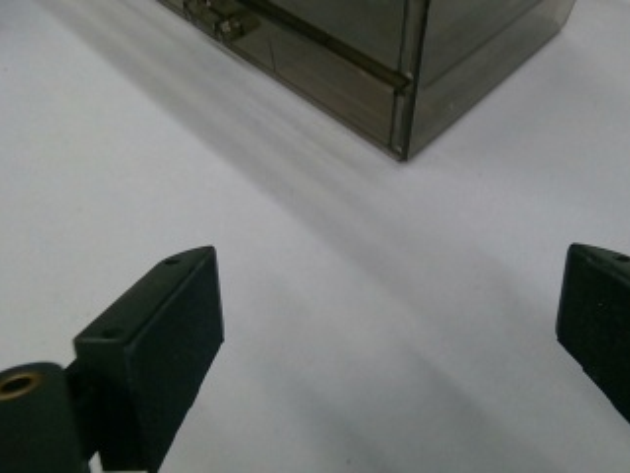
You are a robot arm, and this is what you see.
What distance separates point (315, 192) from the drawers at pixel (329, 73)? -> 4.8 centimetres
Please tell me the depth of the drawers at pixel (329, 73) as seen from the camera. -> 17.2 centimetres
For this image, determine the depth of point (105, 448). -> 6.5 centimetres
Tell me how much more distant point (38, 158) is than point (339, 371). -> 6.1 centimetres
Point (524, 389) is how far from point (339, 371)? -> 5.6 centimetres
